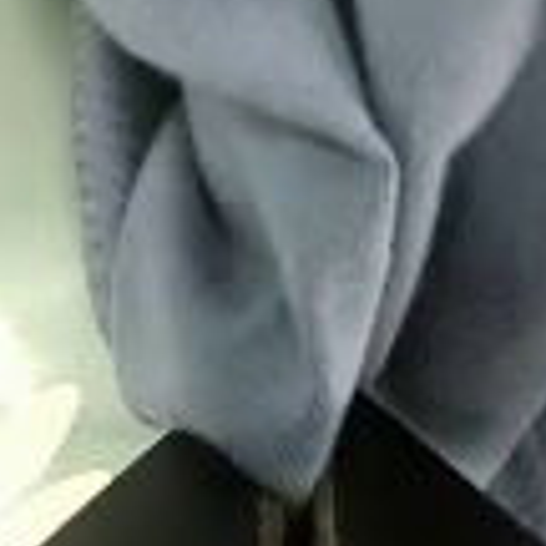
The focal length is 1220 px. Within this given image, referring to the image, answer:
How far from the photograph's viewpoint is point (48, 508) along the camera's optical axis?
0.196m

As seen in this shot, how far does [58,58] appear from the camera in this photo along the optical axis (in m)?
0.162

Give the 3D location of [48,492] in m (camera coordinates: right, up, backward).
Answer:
(-0.035, -0.035, -0.195)

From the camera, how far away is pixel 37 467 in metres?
0.191

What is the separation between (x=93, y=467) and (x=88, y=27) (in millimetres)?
77

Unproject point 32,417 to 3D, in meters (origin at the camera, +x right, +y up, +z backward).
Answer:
(-0.036, -0.022, -0.185)

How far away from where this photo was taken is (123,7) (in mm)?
139

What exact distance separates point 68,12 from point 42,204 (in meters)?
0.028

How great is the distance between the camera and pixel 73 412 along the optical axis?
19.1 cm

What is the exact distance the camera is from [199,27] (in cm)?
13.5

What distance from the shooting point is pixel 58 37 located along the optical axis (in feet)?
0.528

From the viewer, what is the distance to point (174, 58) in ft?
0.448

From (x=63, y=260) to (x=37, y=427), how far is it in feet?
0.091

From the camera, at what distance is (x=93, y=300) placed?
7.10 inches

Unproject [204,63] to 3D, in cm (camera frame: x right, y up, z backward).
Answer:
(-0.8, 2.3, -13.5)
